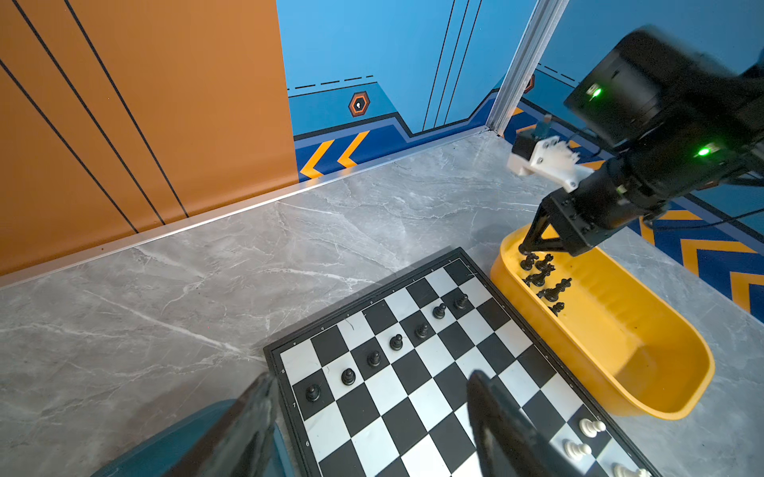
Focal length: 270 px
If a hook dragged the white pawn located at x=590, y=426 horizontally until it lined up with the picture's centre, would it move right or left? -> left
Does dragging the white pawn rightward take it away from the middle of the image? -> yes
